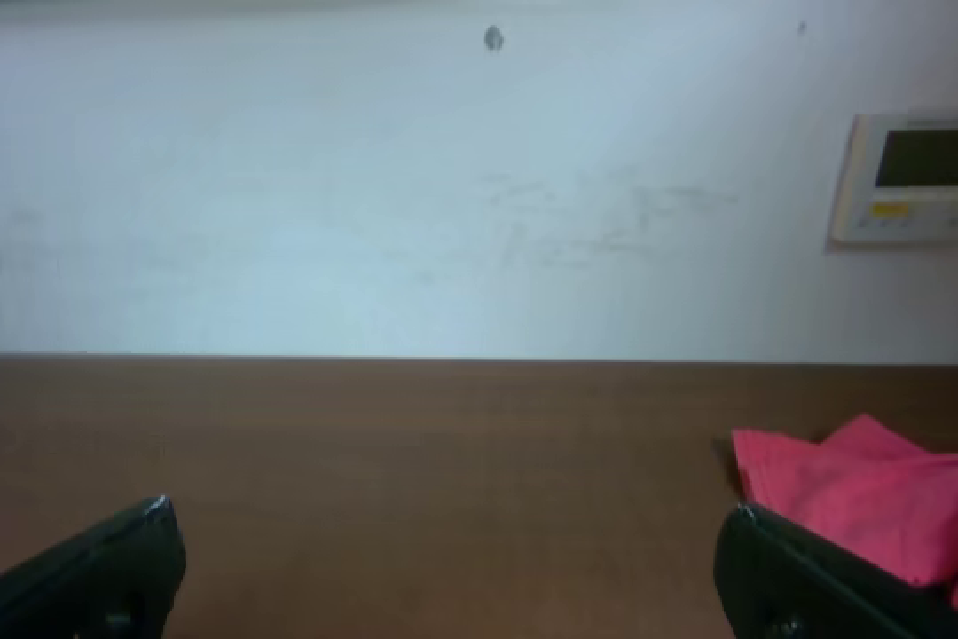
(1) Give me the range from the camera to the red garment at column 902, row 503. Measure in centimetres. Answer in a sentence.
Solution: It's about 35.7 cm away.
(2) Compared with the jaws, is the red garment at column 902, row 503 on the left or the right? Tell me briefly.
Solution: Right, judging by the image.
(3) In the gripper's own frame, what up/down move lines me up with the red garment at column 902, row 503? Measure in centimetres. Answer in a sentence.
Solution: It's 18.3 cm down in the gripper's frame.
